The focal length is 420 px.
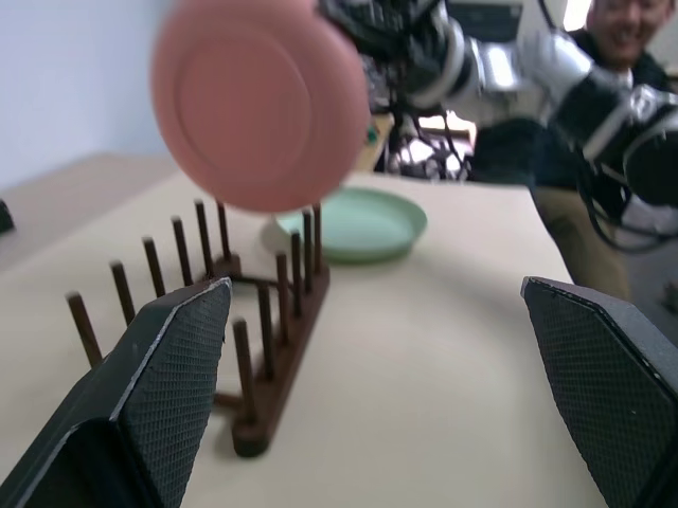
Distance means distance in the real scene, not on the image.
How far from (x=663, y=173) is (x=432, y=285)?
0.696 ft

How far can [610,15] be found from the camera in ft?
2.98

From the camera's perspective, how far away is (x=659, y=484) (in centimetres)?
6.3

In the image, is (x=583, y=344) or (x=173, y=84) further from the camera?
(x=173, y=84)

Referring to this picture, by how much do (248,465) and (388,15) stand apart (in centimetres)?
33.0

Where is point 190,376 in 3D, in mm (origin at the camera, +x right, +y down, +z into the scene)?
(-27, 21, 77)

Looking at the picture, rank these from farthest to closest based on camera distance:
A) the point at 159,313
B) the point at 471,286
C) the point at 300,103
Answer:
the point at 471,286, the point at 300,103, the point at 159,313

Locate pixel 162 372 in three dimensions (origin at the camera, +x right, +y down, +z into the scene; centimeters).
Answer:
(-2.8, 1.8, 6.8)

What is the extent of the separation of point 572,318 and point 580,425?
0.80 inches

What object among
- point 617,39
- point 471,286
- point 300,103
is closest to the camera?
point 300,103

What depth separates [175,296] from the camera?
0.274 feet

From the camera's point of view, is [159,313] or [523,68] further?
[523,68]

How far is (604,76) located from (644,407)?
0.37 metres

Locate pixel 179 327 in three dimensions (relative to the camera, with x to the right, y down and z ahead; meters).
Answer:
(-0.029, 0.012, 0.075)

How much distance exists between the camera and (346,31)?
0.984 feet

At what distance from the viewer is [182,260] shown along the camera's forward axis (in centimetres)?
31.9

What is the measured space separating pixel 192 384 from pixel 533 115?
1.283 feet

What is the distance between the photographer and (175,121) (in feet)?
1.07

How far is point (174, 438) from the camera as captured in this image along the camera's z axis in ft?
0.23

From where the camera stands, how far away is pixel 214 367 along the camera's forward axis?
90mm

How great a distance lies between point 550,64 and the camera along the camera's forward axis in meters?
0.35

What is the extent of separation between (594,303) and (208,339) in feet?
0.25

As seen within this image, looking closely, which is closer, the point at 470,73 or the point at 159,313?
the point at 159,313
